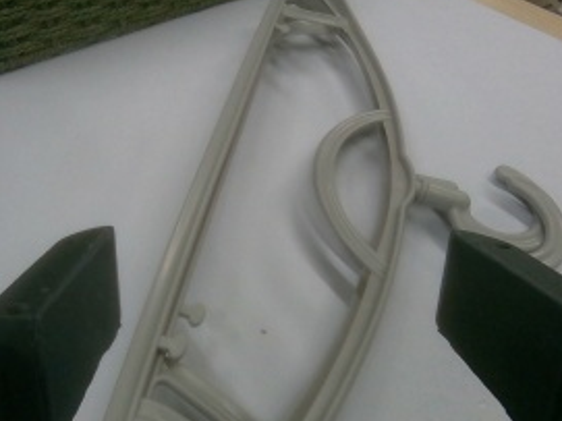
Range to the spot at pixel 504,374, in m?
Roughly 0.084 m.
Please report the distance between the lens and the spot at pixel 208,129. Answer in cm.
Roughly 28.4 cm.
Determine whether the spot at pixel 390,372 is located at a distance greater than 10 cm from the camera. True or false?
True.
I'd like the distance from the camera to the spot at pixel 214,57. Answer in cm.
Roughly 34.0 cm.
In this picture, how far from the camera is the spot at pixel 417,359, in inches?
Roughly 7.8 in.
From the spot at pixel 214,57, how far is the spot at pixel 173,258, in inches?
Roughly 7.9 in.
